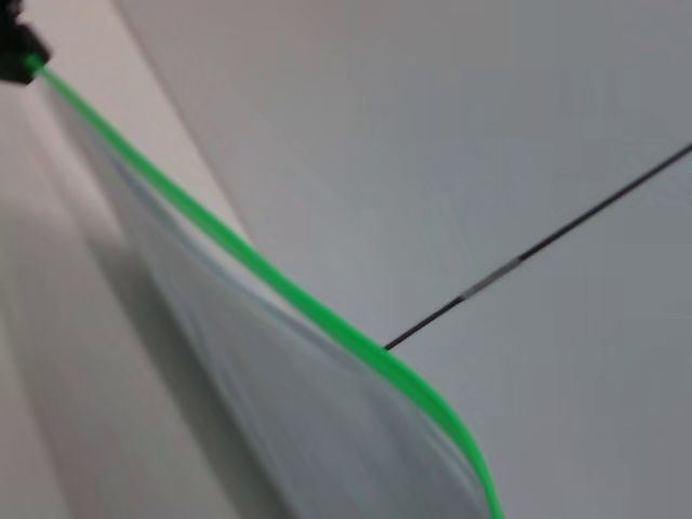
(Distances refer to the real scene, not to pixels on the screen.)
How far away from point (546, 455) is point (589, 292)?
0.342ft

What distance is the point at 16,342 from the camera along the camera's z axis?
30.0 cm

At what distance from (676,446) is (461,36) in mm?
273

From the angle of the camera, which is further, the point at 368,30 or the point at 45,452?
the point at 368,30

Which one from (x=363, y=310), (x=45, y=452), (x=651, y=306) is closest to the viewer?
(x=45, y=452)

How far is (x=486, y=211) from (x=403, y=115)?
0.08 meters

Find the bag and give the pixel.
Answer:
(228,369)

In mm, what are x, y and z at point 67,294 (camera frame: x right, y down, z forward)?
(-146, 17, 338)

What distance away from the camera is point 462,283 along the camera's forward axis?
1.394ft

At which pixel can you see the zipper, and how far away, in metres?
[271, 279], 0.451 metres

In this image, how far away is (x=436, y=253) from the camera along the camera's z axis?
1.410 feet

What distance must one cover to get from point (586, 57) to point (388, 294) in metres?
0.19

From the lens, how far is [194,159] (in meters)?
0.50

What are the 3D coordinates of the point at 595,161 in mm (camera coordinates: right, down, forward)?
(141, -58, 386)

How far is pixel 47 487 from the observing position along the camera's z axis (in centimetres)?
27.3

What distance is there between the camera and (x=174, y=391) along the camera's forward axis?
1.169 ft

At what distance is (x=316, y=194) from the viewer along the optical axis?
46.1 centimetres

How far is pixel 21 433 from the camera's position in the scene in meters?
0.28
